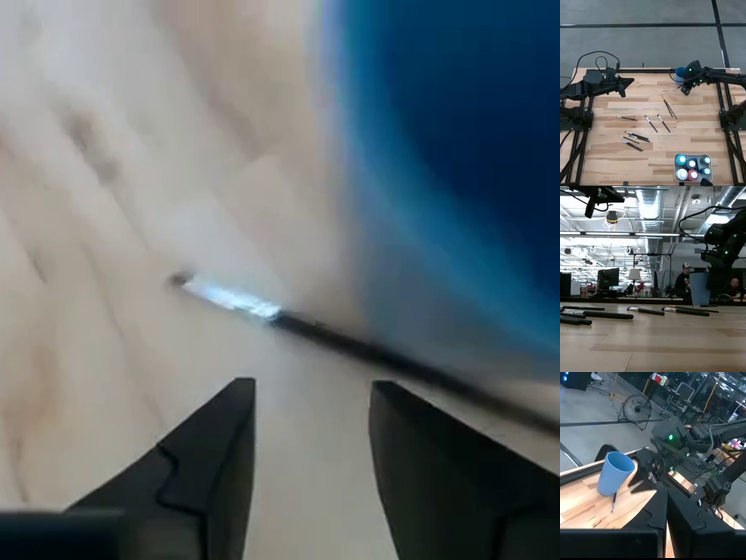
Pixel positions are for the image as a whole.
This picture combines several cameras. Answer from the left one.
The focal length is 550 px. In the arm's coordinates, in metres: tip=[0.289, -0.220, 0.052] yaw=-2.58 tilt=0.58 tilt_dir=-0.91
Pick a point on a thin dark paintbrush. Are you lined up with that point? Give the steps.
Thin dark paintbrush: pixel (381, 358)
Spot straight below the gripper: (307, 410)
Gap right in the picture ≈ 0.023 m
Gap up in the picture ≈ 0.016 m
Picture right, in the arm's axes = (cos(yaw), sin(yaw)) = (cos(-2.58), sin(-2.58)) = (-0.846, -0.533)
Picture up, in the arm's axes = (-sin(yaw), cos(yaw)) = (0.533, -0.846)
Move = gap right × picture right + gap up × picture up = 0.023 × (-0.846, -0.533) + 0.016 × (0.533, -0.846) = (-0.011, -0.026) m
Goal = tip + move = (0.289, -0.220) + (-0.011, -0.026) = (0.278, -0.246) m
Distance to move = √((-0.011)² + (-0.026)²) = 0.028 m
Lined up (within 0.02 m)? 0.028 ≥ 0.02, so no
